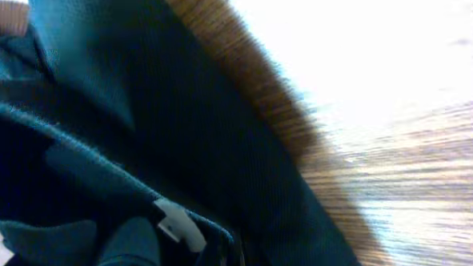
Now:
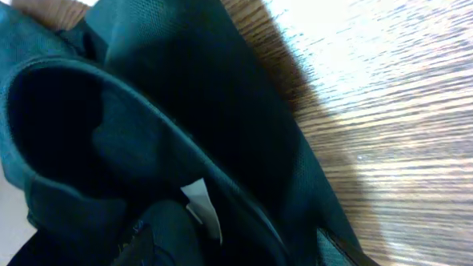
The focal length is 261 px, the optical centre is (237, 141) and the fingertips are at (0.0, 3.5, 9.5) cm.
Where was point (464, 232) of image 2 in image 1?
out of view
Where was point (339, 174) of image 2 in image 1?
[328, 179]
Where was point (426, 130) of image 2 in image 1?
[429, 126]
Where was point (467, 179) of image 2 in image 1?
out of view
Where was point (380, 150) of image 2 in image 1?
[374, 152]
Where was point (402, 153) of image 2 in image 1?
[401, 155]
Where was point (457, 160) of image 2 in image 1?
[470, 161]
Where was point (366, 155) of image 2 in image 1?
[357, 158]
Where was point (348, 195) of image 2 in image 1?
[341, 203]
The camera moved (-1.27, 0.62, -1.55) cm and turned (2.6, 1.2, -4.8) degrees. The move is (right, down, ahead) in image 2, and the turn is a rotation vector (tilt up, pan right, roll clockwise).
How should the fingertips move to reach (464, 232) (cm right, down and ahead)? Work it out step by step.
In image 1: out of view, so can't triangulate
Depth by eye ≈ 8.4 cm
Right of the camera = (x - centre x) × depth / focal length = (464 - 237) × 8.4 / 261 = 7.3 cm
Down from the camera = (y - centre y) × depth / focal length = (232 - 141) × 8.4 / 261 = 2.9 cm
Offset = (right, down, depth) - fingertips = (7.3, 2.9, 8.4) - (0.0, 3.5, 9.5) = (7.3, -0.6, -1.1) cm
Between the fingers? no
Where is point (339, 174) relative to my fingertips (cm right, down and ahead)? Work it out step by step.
In image 1: (328, 179)
Lens distortion: small
With the camera's turn undone = (328, 179) rotated by (-2.6, -1.2, 4.8) degrees = (319, 198)
Parallax in y = 198 - 174 = 24 px
Pixels from centre = 198 - 141 = 57 px
Depth = (focal length × move down - pixels from centre × move ahead) / parallax = (261 × 0.62 - 57 × (-1.55)) / 24 = (161.82 - (-88.35)) / 24 = 250.17 / 24 = 10.4 cm
Right of the camera = (x - centre x) × depth / focal length = (339 - 237) × 10.4 / 261 = 4.1 cm
Down from the camera = (y - centre y) × depth / focal length = (174 - 141) × 10.4 / 261 = 1.3 cm
Offset = (right, down, depth) - fingertips = (4.1, 1.3, 10.4) - (0.0, 3.5, 9.5) = (4.1, -2.2, 0.9) cm
Between the fingers? no
